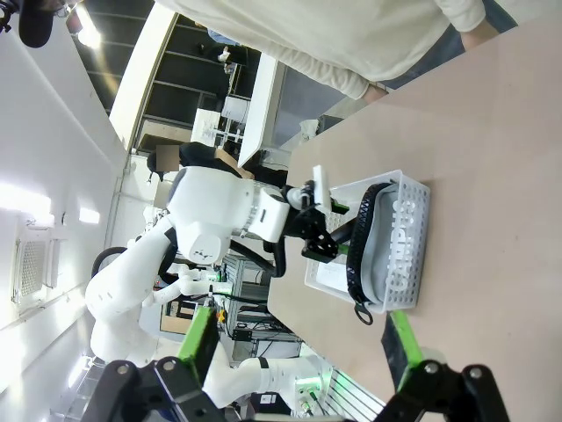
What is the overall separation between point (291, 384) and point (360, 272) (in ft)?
2.33

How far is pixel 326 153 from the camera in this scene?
1029mm

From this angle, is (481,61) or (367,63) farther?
(367,63)

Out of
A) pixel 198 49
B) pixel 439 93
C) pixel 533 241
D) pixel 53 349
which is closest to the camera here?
pixel 533 241

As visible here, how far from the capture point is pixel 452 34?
470mm

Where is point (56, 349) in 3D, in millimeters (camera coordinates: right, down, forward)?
(-3224, 1888, 3680)

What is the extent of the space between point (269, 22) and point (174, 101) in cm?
543.5

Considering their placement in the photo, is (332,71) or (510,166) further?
(332,71)

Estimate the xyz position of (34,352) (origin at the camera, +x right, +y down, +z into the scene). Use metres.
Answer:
(-3.087, 1.677, 3.029)

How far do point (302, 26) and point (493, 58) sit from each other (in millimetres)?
334

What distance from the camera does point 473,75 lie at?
397 millimetres

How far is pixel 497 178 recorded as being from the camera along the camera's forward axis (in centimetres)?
36.2

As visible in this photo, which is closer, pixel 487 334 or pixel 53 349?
pixel 487 334

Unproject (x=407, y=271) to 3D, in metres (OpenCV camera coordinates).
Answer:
(0.215, 0.081, 0.486)

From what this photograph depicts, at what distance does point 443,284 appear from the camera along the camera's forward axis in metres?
0.46

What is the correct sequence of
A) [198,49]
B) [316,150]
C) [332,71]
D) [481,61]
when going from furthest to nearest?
[198,49] > [316,150] > [332,71] > [481,61]

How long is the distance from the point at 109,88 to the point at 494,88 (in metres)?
5.88

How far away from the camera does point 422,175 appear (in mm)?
534

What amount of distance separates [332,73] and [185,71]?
5.43 m

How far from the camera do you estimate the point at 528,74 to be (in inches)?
11.47

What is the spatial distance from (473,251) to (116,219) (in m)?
6.25

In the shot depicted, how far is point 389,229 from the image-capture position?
50.1cm

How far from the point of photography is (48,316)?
3.50 metres
